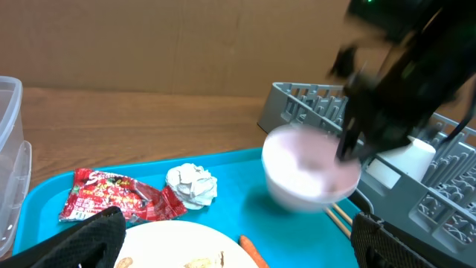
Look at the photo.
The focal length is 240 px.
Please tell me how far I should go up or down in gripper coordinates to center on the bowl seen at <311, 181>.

The up/down move of the end effector in its own frame that lines it up with the bowl seen at <311, 181> is 13.3 centimetres down.

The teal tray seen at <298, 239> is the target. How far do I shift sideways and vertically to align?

Translate 7.8 centimetres to the right and 18.8 centimetres down.

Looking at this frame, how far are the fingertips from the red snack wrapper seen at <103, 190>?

The gap is 24.3 centimetres.

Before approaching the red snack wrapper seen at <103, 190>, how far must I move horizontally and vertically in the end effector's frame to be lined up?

The sideways and vertical offset from the gripper's axis to the red snack wrapper seen at <103, 190> is 15.7 centimetres to the left and 10.8 centimetres down.

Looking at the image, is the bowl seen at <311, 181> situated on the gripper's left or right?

Right for the bowl seen at <311, 181>.

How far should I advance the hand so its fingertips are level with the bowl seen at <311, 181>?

It's 20.2 centimetres.

